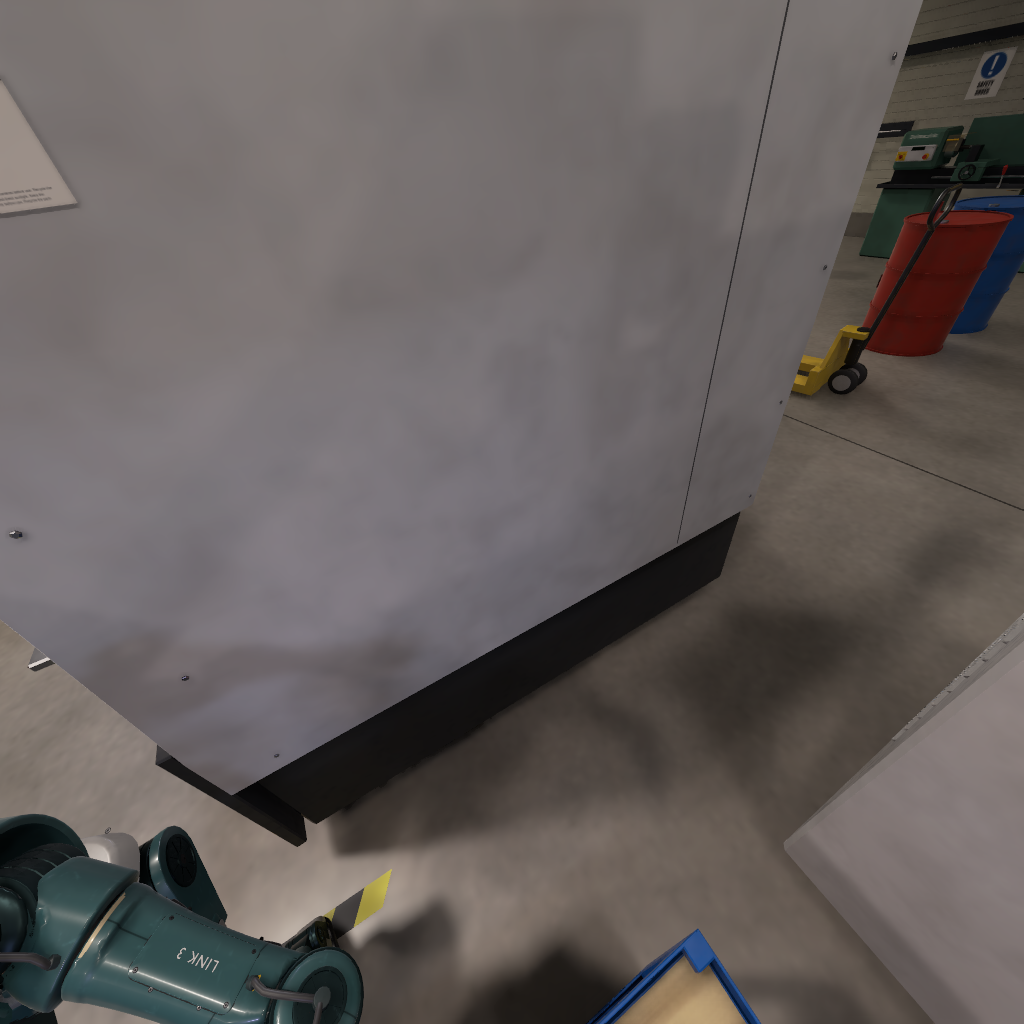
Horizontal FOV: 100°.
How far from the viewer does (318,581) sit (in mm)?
787

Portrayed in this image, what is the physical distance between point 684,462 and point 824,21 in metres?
0.815

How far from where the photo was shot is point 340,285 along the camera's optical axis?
55.9 centimetres

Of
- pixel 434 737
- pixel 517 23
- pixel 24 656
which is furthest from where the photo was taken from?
pixel 24 656

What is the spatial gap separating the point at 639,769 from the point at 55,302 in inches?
67.10

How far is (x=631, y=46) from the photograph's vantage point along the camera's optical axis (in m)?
0.579

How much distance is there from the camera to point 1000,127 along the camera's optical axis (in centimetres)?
464.2

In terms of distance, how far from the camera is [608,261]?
28.86 inches

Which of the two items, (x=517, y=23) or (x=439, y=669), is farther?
(x=439, y=669)

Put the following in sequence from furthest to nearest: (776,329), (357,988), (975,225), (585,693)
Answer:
(975,225) > (585,693) > (776,329) > (357,988)

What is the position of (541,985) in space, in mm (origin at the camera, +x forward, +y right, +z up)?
(1082, 74, -1194)

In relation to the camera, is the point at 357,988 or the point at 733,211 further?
the point at 733,211

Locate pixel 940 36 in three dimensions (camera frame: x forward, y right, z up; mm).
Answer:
(5137, 5128, 5691)

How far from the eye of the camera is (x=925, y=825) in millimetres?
750

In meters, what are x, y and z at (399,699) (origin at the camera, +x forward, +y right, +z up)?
(1.102, -0.289, -0.482)

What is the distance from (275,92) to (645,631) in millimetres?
1843

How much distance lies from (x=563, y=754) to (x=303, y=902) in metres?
0.873

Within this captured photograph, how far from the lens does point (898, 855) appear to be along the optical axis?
2.715 feet

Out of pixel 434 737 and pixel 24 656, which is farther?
pixel 24 656

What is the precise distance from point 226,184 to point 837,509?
8.834 ft

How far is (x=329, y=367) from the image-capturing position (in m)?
0.605

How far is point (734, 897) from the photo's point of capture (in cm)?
116.7

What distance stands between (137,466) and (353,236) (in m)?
0.404
